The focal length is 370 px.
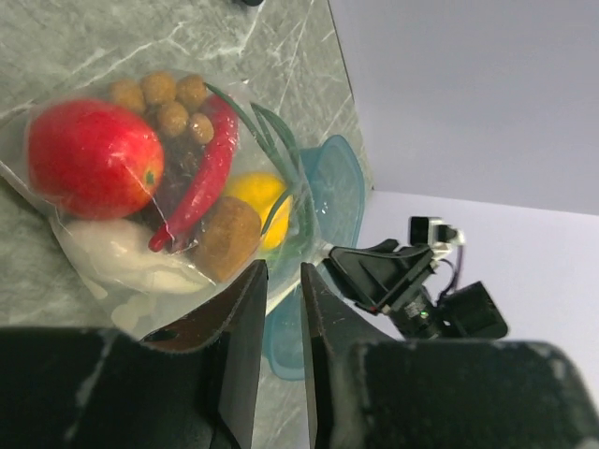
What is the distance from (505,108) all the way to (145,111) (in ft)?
2.253

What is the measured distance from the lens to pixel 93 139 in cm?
22.2

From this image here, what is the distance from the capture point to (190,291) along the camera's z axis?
291mm

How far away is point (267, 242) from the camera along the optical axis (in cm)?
34.0

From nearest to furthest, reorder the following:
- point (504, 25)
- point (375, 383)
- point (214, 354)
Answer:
point (375, 383) → point (214, 354) → point (504, 25)

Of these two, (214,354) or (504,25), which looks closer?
(214,354)

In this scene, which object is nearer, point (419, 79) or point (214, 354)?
point (214, 354)

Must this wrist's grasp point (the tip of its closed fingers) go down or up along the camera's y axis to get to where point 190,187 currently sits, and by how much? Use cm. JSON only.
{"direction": "up", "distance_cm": 4.6}

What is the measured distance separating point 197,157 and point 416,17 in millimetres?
531

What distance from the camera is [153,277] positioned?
270mm

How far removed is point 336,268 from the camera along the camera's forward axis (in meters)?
0.422

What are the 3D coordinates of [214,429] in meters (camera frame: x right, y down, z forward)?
(-0.016, 0.040, 0.071)

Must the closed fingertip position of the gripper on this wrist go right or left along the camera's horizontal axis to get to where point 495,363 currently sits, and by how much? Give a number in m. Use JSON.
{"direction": "right", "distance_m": 0.023}

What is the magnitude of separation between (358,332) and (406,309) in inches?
15.26

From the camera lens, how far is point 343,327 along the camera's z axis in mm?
82

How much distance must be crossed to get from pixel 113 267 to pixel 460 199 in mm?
917

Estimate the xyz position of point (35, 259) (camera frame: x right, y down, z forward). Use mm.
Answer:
(-189, 24, 261)

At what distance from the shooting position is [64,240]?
0.254 m

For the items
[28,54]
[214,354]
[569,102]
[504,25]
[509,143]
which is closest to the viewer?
[214,354]

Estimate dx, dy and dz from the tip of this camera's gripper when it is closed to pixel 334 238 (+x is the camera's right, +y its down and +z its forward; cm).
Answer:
(8.7, 0.7, 66.7)

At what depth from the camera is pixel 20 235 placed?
25.0 cm

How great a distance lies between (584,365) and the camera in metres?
0.730

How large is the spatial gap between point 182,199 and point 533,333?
0.826 metres

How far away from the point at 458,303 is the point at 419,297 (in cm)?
4.6

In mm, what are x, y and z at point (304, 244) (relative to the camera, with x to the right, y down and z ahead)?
(7, 19, 392)

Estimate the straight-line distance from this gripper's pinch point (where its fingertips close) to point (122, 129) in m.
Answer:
0.158

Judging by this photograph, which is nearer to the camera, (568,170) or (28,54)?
(28,54)
